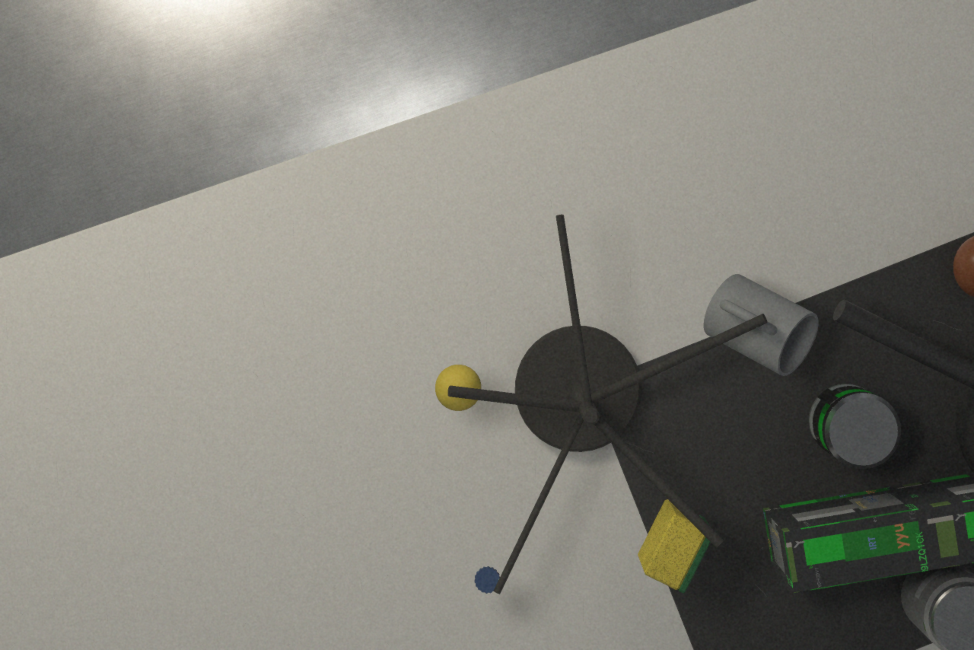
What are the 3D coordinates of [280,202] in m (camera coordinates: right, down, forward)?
(-0.209, -0.124, 2.141)

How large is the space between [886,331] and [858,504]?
187mm

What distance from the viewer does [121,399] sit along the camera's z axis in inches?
84.75

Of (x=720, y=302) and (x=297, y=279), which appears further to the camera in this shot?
(x=297, y=279)

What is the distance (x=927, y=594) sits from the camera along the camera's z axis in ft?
6.737

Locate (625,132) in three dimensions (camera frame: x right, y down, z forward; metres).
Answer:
(0.140, -0.195, 2.136)

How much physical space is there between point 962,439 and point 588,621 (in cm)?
42.1

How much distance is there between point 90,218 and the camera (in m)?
3.054

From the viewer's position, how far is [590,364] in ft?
7.007

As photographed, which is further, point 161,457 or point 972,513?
point 161,457

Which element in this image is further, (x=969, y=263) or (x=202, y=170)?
(x=202, y=170)

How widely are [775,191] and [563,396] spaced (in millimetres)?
299

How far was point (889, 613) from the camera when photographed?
2165 millimetres

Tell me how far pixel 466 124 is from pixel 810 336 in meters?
0.409

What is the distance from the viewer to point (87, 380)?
2.152 metres

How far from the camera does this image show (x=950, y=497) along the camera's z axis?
80.24 inches

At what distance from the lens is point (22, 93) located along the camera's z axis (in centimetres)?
304.3
